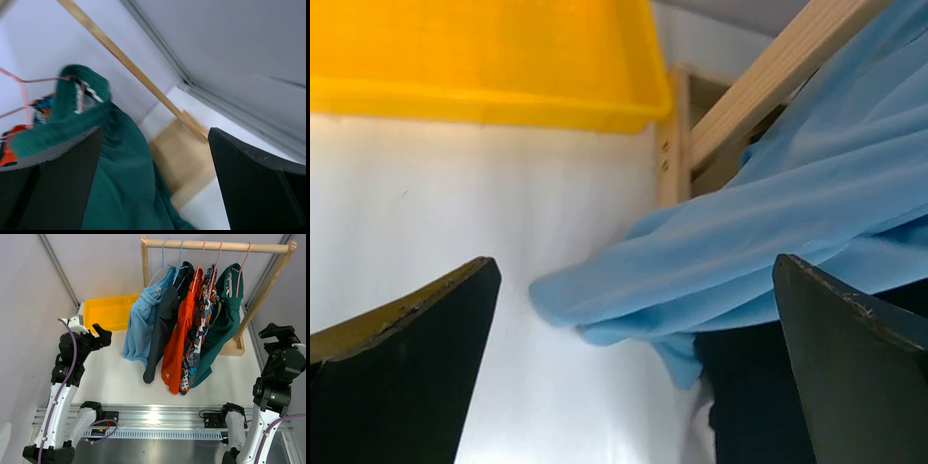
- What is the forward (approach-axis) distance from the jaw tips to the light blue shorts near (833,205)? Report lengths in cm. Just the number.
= 6.2
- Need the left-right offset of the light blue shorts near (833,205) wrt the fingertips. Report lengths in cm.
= right: 9.6
